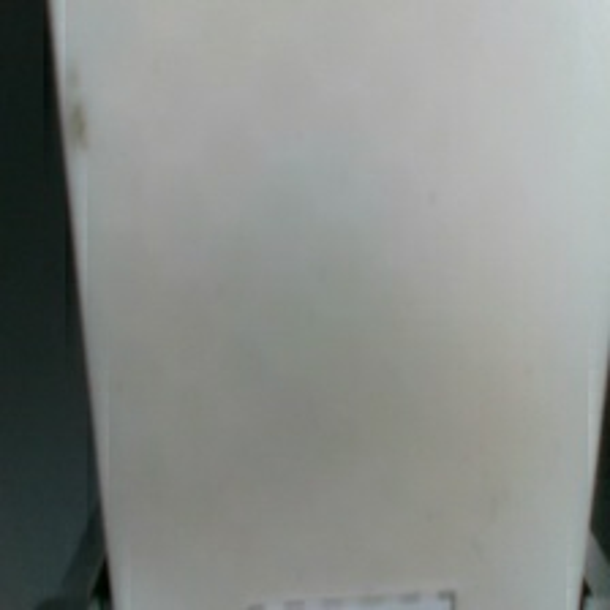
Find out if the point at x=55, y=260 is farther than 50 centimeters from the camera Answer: No.
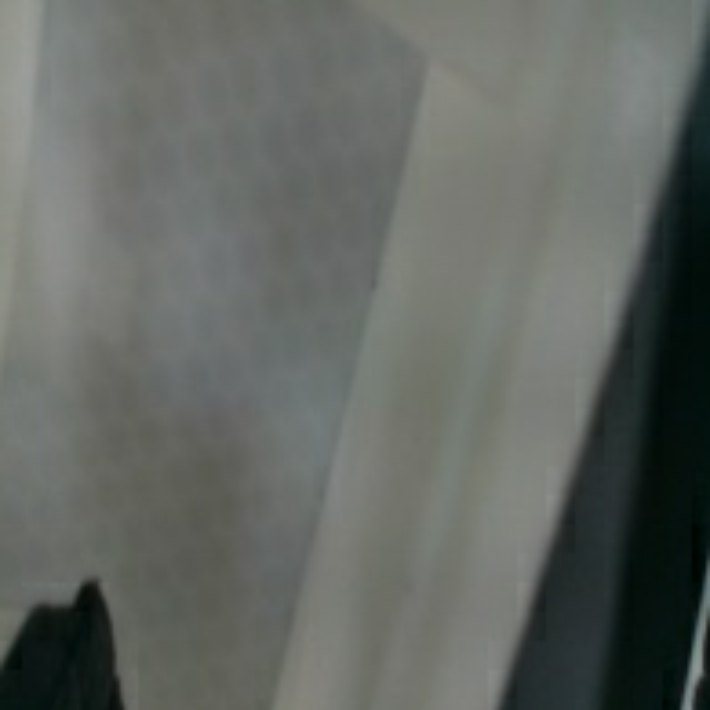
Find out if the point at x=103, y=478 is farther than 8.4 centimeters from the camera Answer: Yes.
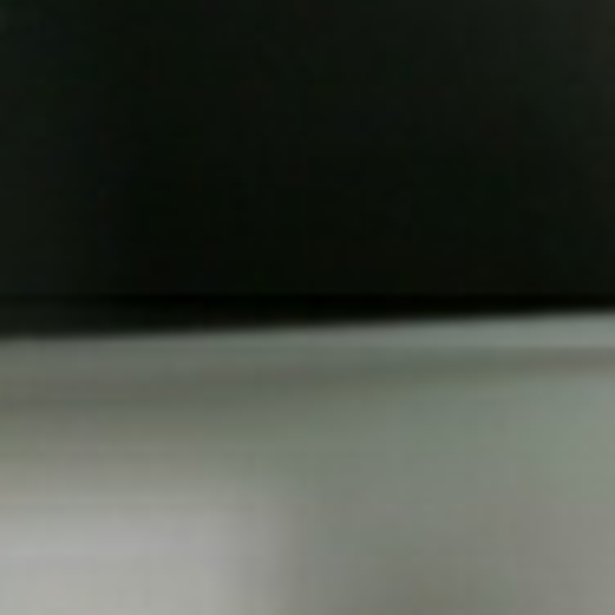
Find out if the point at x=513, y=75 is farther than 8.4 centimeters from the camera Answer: Yes.
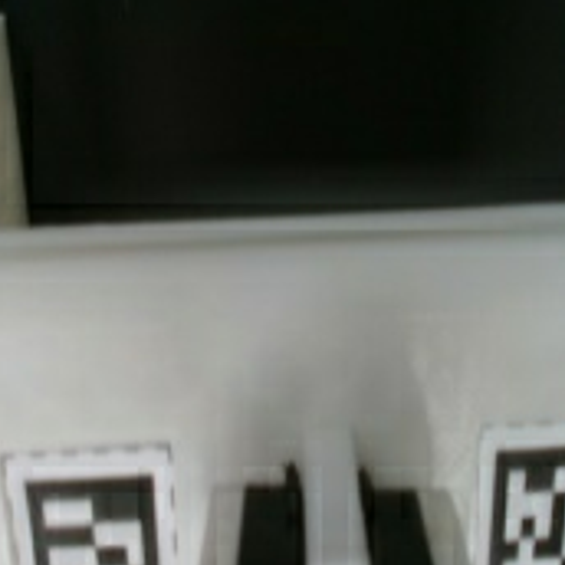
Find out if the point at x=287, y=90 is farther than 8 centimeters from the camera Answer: Yes.
